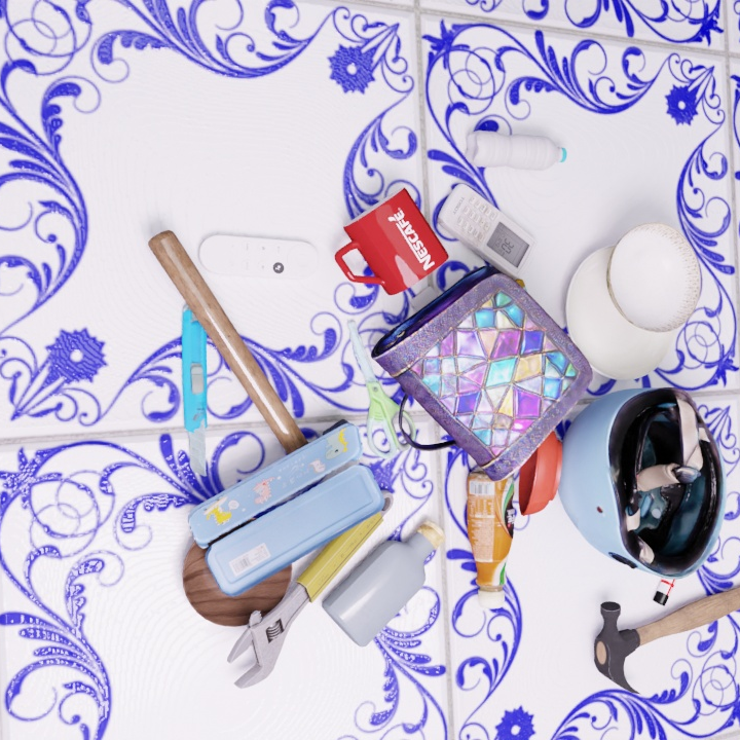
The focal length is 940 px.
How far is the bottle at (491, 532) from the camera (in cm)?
117.0
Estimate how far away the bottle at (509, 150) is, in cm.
120.6
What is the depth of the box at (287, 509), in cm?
103.4
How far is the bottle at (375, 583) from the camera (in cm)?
111.6
